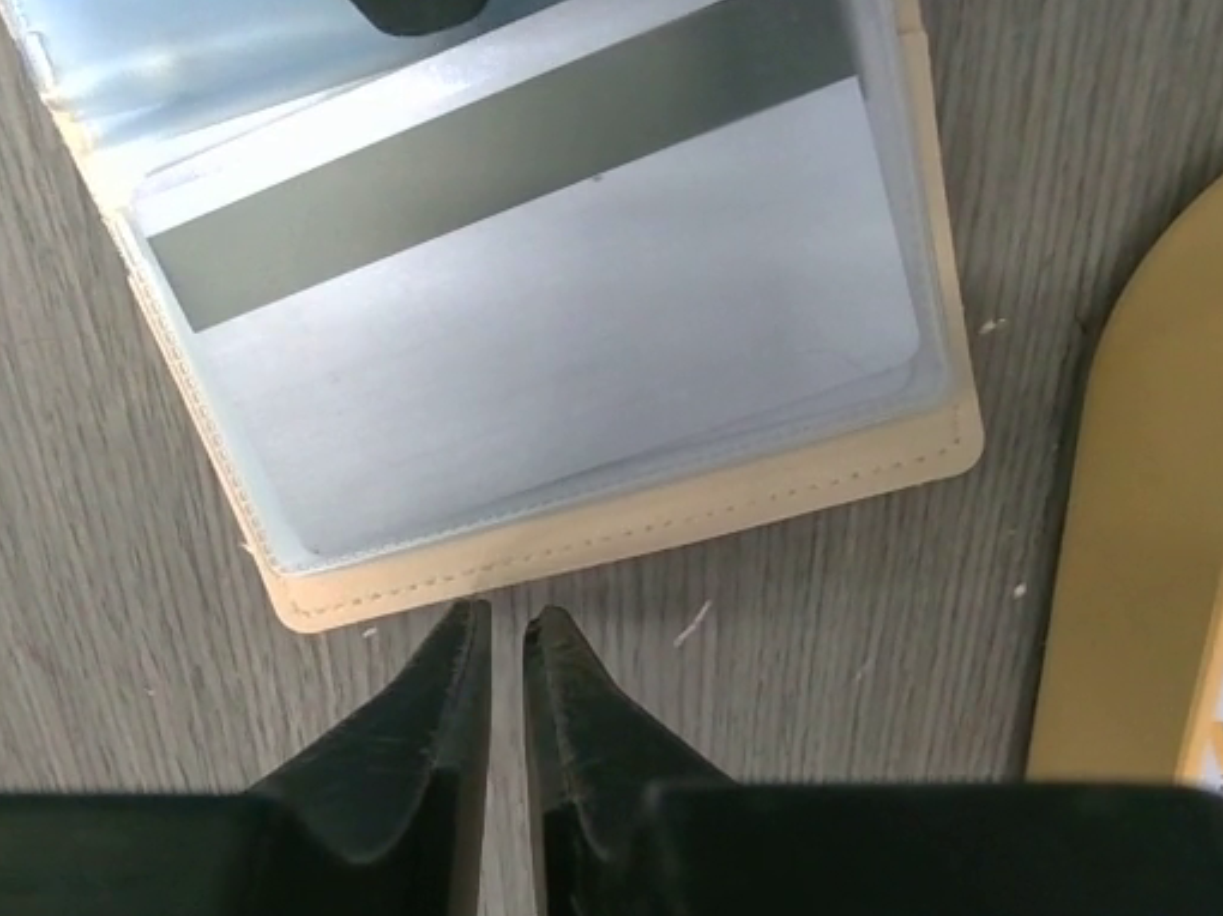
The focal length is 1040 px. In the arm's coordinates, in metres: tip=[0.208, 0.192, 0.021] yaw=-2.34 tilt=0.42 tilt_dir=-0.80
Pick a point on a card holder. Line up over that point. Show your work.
Card holder: at (538, 257)
Going straight down, the gripper lands at: (501, 580)
Offset right in the picture ≈ 0.004 m
Offset up in the picture ≈ 0.052 m
Picture right, in the arm's axes = (cos(yaw), sin(yaw)) = (cos(-2.34), sin(-2.34)) = (-0.696, -0.718)
Picture up, in the arm's axes = (-sin(yaw), cos(yaw)) = (0.718, -0.696)
Move = offset right × picture right + offset up × picture up = 0.004 × (-0.696, -0.718) + 0.052 × (0.718, -0.696) = (0.035, -0.039) m
Goal = tip + move = (0.208, 0.192) + (0.035, -0.039) = (0.243, 0.153) m
Distance to move = √(0.035² + (-0.039)²) = 0.052 m
Lined up before the move (within 0.02 m)? 0.052 ≥ 0.02, so no
